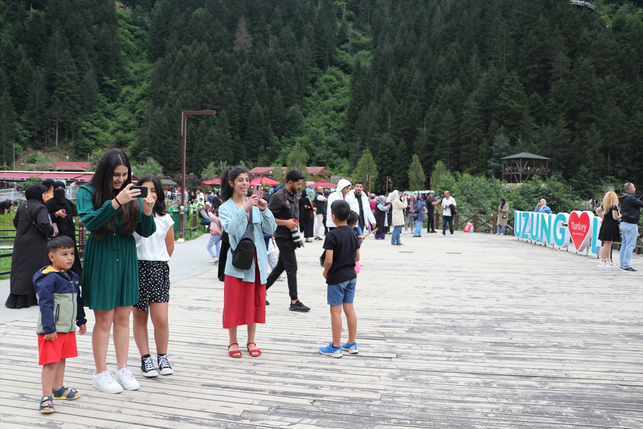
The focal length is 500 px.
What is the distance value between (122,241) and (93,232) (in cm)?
19

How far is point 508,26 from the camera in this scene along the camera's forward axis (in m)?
77.0

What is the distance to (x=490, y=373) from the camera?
13.1 feet

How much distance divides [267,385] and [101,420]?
1.10 metres

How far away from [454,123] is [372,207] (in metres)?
52.8

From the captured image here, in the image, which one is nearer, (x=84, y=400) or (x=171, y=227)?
(x=84, y=400)

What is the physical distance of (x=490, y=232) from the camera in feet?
74.9

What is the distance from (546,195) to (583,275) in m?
19.4

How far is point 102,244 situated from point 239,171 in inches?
53.0

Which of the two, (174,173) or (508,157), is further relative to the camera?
(174,173)

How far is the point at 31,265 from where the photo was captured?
18.7 feet

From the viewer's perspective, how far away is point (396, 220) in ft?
51.3

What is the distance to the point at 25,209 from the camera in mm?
5832

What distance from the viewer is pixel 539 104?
67312 mm

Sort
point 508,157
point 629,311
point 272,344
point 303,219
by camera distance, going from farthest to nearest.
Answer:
point 508,157 → point 303,219 → point 629,311 → point 272,344

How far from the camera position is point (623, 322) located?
5.87 meters

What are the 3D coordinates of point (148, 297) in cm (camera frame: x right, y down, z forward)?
(-124, 60, 361)

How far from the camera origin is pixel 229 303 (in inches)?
164

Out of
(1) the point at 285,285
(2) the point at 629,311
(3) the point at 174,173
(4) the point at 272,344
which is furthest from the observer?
(3) the point at 174,173

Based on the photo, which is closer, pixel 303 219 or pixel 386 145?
pixel 303 219

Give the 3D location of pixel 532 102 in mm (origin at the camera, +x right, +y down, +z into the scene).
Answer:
(28379, -15071, 67500)

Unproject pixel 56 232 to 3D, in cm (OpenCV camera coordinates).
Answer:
(-318, 22, 603)

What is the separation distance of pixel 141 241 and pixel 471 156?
215 feet
